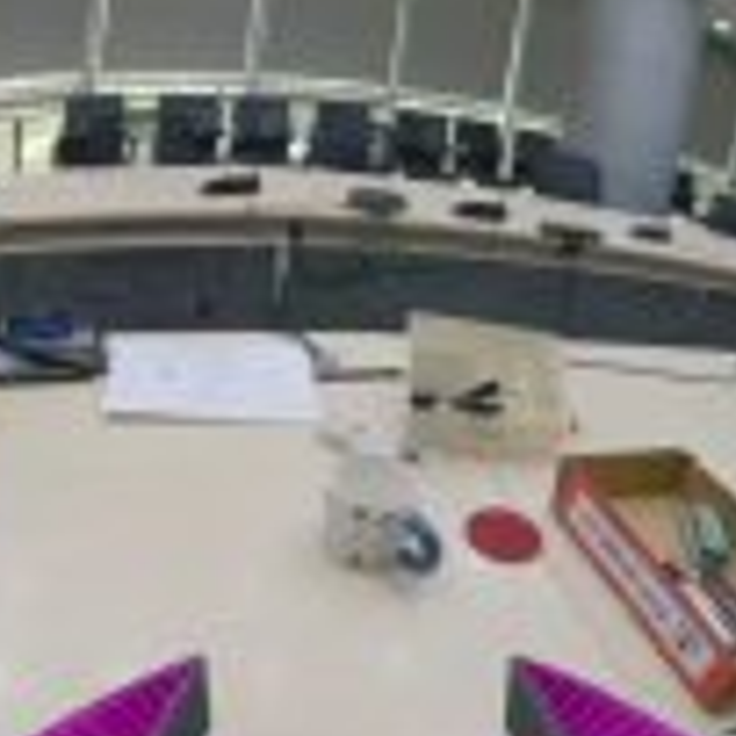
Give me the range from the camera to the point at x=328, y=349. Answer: Approx. 1042 mm
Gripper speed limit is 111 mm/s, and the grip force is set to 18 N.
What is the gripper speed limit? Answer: The gripper speed limit is 111 mm/s.
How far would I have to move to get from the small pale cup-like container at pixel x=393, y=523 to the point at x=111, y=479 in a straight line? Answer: Approx. 325 mm
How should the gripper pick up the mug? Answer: Grip it gently by its handle or rim and keep it upright.
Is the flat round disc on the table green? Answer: No, the flat round disc is red.
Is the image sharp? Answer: No, the image is blurry and lacks fine detail.
